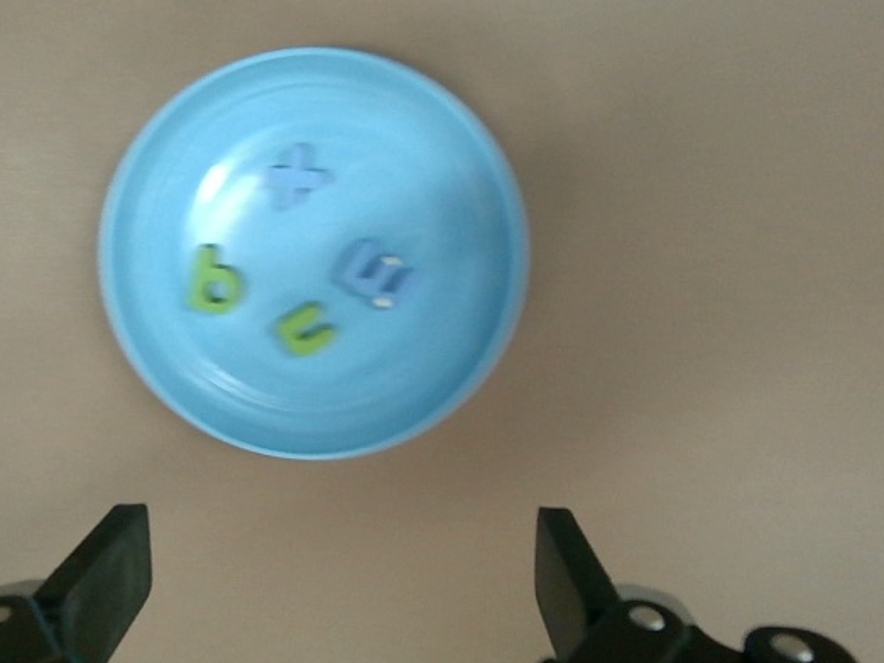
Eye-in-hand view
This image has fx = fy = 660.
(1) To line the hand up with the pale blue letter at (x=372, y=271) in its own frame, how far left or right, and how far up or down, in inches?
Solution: 0.2 inches to the right, then 2.3 inches up
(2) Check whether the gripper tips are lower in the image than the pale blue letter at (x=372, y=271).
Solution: yes
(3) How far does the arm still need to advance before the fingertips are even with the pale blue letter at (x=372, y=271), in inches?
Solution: 7.1 inches
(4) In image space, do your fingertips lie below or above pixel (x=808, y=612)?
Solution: above
